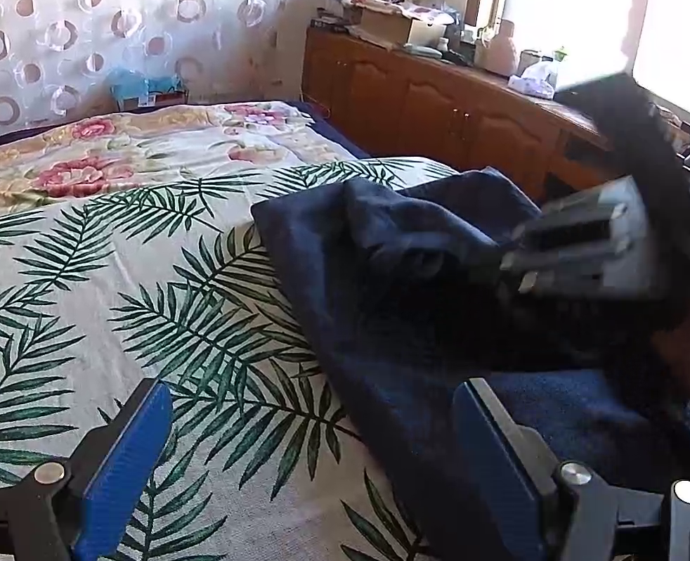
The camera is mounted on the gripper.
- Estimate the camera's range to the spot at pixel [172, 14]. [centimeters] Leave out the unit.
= 160.2
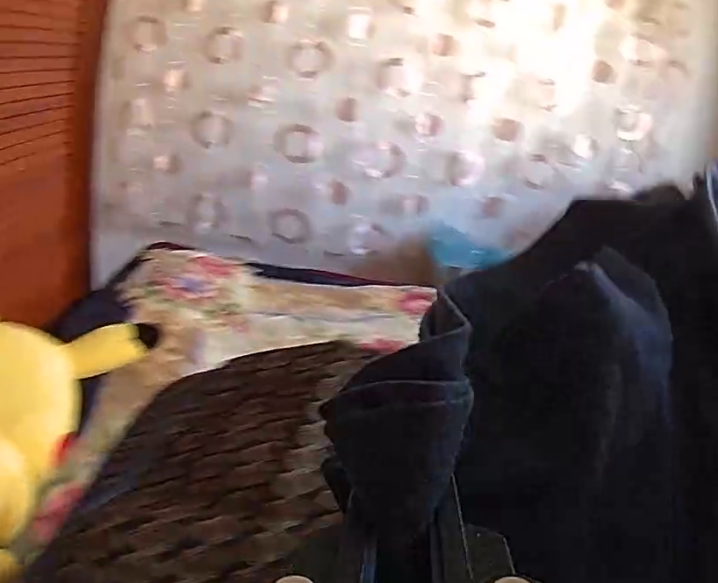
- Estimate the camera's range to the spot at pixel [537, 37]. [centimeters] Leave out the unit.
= 179.8
